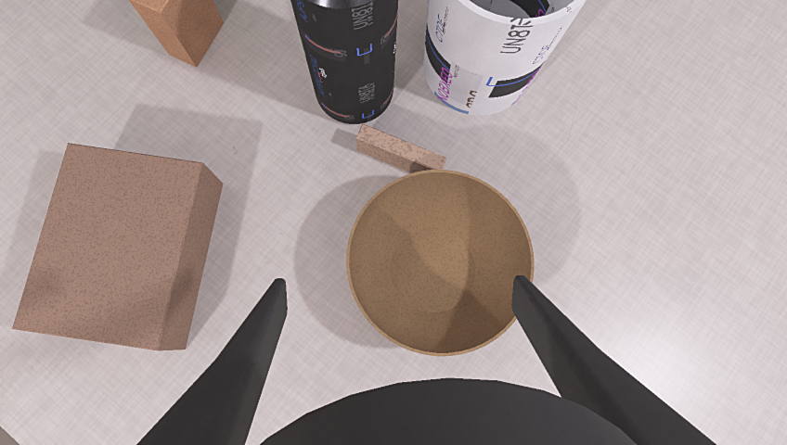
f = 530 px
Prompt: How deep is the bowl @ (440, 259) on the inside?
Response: 4.3 centimetres

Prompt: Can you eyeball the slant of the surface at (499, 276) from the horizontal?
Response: 50 deg

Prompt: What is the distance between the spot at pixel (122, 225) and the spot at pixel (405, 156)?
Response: 16.7 centimetres

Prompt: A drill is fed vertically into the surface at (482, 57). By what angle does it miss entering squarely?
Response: 88 deg

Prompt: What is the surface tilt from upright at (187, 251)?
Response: 0 deg

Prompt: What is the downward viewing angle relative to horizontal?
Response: 77 deg

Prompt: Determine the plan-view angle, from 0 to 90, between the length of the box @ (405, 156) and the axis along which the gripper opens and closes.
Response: 24 deg

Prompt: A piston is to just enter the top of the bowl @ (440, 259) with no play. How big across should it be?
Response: 10.1 centimetres

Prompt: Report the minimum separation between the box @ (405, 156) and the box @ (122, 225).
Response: 9.0 centimetres

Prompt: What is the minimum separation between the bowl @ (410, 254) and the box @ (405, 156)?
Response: 0.9 centimetres

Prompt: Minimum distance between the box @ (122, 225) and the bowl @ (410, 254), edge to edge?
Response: 9.1 centimetres

